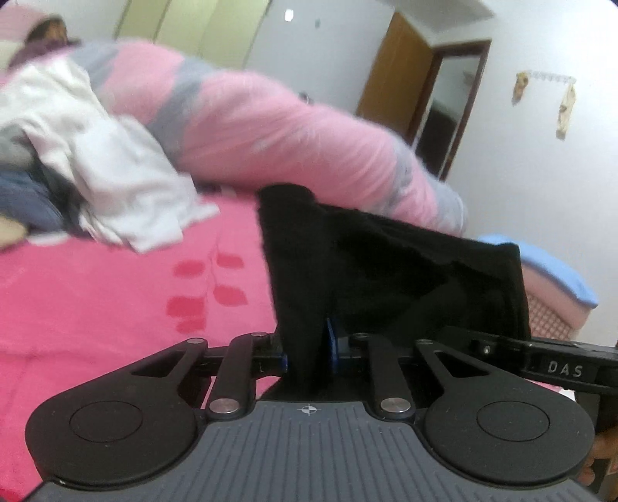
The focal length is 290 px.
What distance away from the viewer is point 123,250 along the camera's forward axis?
364 mm

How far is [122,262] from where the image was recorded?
33.9 centimetres

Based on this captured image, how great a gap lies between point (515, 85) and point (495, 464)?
219.4cm

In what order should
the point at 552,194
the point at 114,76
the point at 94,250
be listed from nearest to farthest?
1. the point at 94,250
2. the point at 114,76
3. the point at 552,194

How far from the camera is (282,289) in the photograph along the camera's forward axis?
115 millimetres

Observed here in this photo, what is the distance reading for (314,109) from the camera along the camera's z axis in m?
0.656

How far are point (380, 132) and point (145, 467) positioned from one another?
88.9cm

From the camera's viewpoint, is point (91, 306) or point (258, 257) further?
point (258, 257)

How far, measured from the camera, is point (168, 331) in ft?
0.892

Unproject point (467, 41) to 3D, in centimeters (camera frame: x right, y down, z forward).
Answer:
(137.4, -188.5, 174.0)

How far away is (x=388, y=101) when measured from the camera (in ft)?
7.107

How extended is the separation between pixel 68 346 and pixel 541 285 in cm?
67.9

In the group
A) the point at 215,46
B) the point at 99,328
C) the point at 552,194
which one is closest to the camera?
the point at 99,328

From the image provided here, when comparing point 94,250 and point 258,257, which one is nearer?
point 94,250

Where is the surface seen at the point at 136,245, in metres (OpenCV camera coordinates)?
(-0.256, -0.015, 0.373)

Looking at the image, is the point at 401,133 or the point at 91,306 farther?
the point at 401,133

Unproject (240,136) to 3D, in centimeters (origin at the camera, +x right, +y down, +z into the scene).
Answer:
(-15.4, -25.9, 58.2)

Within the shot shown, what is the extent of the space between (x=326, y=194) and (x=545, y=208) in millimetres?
1330

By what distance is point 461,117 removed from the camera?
187.1 centimetres

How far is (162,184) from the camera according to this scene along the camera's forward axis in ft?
1.554

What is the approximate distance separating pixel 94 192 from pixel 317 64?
2396 millimetres

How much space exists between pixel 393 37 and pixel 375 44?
1.216 ft

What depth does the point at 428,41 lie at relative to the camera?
213.9 cm
